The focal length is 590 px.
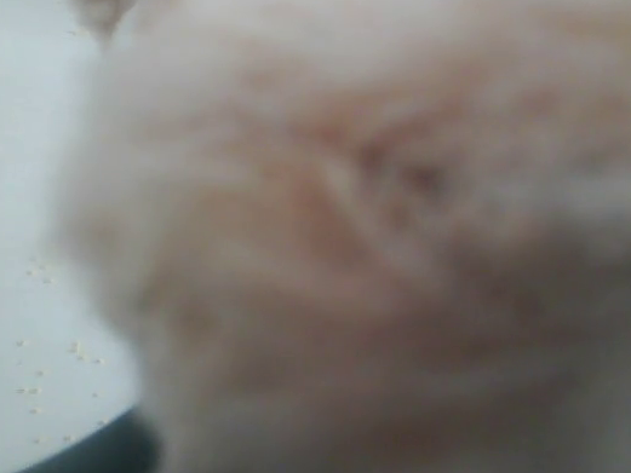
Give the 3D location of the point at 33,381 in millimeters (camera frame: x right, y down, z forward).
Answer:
(-99, 51, 213)

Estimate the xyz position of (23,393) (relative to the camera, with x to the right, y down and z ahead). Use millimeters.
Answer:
(-101, 54, 211)

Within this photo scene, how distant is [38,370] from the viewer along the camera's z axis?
0.215 m

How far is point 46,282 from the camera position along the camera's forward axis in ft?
0.722

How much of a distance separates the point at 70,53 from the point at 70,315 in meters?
0.101

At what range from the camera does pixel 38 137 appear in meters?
0.222

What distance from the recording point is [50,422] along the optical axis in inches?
8.48

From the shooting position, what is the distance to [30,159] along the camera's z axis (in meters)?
0.220

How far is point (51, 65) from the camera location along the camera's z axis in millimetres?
227

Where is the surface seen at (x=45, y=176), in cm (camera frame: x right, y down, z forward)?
(-10.1, -2.3, 22.3)

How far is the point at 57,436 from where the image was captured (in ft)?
0.707

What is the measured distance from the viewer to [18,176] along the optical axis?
217mm

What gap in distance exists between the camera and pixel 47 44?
226 millimetres
